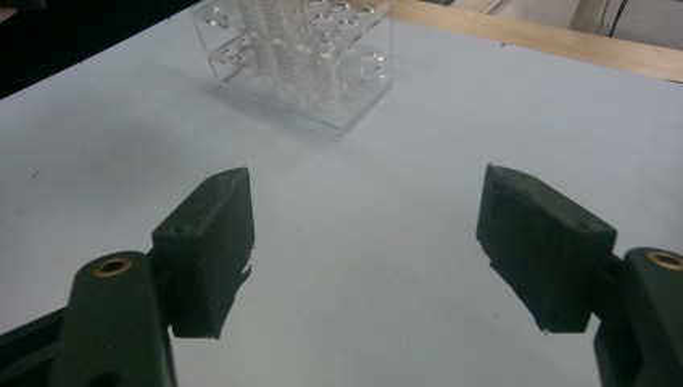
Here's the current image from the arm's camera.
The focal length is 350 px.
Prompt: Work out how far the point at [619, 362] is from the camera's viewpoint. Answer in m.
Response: About 0.062 m.

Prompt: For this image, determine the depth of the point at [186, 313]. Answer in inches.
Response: About 2.8 in.

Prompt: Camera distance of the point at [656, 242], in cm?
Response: About 20.2 cm.

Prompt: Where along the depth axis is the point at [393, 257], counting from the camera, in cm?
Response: About 21.2 cm.

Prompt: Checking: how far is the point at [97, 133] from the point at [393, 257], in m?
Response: About 0.290 m.

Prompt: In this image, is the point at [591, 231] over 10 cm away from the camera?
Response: No.

